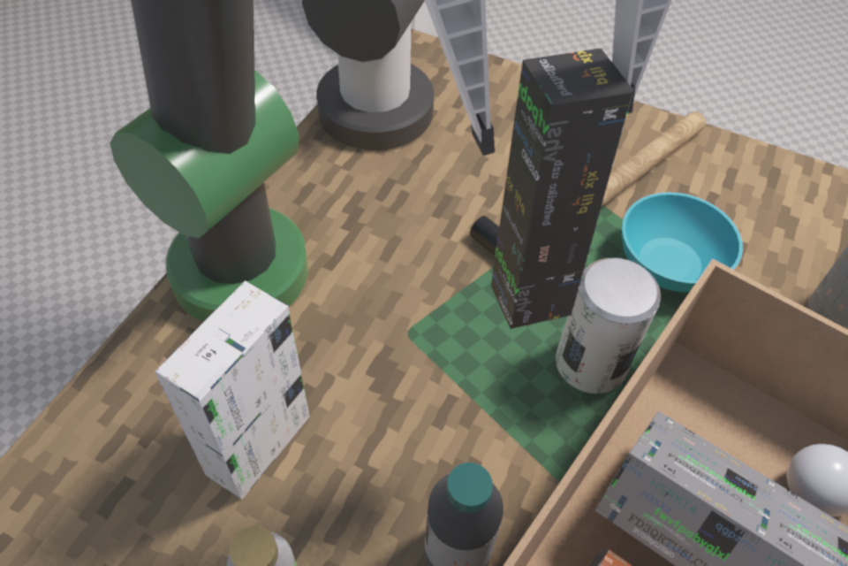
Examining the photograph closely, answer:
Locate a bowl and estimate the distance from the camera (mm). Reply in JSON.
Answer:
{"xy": [678, 238], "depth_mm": 807}

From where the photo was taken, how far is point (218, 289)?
0.71 meters

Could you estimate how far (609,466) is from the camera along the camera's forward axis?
2.144 feet

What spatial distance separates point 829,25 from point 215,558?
2174 mm

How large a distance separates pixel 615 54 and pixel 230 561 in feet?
1.32

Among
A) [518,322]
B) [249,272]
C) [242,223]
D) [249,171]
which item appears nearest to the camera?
[518,322]

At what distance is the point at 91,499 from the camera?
2.057 ft

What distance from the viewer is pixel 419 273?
2.549 ft

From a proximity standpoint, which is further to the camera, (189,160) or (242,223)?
(242,223)

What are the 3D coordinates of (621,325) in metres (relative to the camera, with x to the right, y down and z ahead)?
(0.156, 0.033, 0.606)

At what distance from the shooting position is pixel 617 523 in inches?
22.08

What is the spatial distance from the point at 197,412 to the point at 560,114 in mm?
313

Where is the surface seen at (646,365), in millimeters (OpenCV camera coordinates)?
(168, 62, 578)

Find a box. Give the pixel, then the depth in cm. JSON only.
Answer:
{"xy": [238, 388], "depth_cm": 53.3}

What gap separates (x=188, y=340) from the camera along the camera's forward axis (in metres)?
0.52

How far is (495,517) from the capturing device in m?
0.53

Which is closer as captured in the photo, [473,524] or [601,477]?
[473,524]

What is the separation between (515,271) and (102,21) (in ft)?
6.30

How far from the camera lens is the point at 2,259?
1534 mm
